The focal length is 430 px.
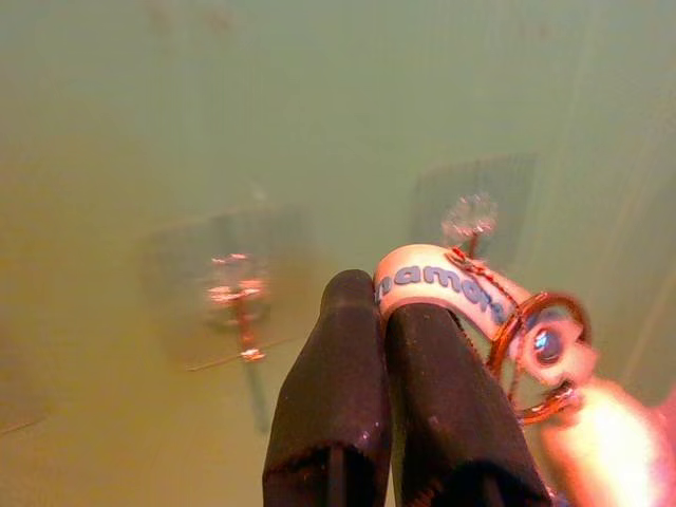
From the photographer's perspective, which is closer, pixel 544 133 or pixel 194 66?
pixel 194 66

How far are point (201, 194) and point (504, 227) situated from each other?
0.140 metres

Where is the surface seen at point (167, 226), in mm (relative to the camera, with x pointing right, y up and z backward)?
(-57, 9, -141)

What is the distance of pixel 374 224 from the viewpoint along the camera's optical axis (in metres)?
0.174

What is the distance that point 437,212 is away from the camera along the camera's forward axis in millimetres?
184

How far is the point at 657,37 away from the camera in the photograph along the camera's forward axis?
0.187m

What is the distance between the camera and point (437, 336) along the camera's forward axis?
0.226ft

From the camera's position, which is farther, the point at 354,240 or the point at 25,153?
the point at 354,240

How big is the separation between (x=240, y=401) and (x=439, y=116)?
14.3 cm

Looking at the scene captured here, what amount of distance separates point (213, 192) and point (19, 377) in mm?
91

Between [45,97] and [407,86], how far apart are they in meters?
0.109

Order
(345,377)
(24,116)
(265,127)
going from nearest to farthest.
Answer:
(345,377) → (24,116) → (265,127)

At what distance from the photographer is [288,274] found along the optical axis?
169mm

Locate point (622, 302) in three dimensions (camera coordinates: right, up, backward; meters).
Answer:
(0.193, -0.032, -0.290)

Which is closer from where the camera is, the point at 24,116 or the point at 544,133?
the point at 24,116

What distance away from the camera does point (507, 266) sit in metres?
0.219

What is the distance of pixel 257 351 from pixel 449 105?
123 millimetres

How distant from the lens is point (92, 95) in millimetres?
114

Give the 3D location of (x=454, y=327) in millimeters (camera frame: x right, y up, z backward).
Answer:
(20, -12, -73)

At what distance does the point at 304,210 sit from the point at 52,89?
8.3cm

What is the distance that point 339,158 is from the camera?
0.505 feet

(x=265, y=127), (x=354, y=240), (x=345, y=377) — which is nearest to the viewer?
(x=345, y=377)

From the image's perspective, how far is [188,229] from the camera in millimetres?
145
